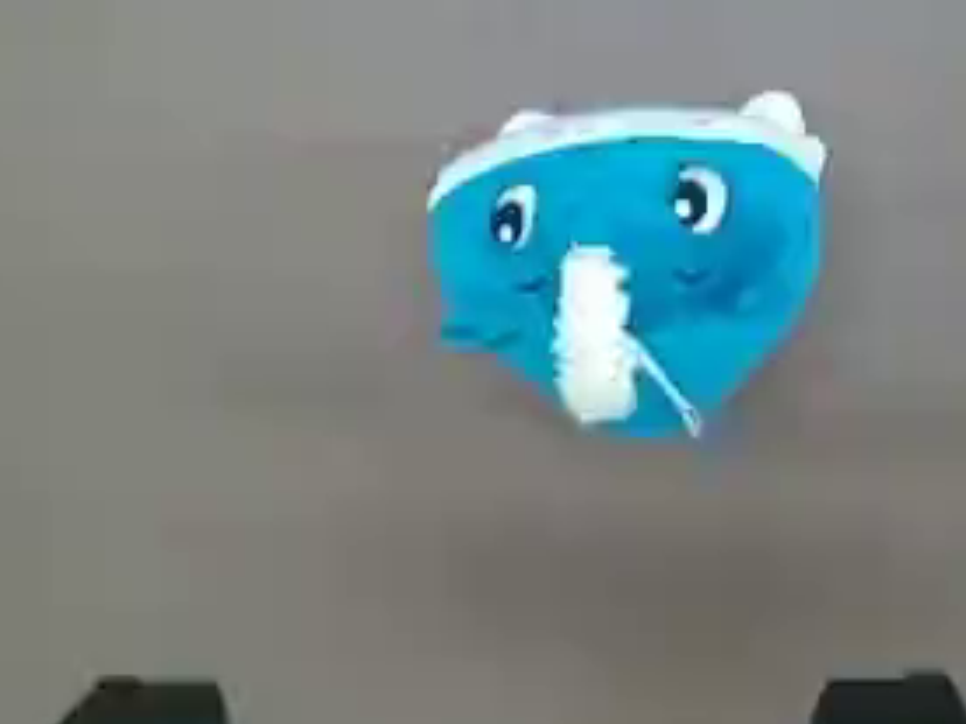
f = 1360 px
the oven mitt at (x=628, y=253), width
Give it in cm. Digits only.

13.0

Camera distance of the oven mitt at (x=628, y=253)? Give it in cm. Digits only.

43.1

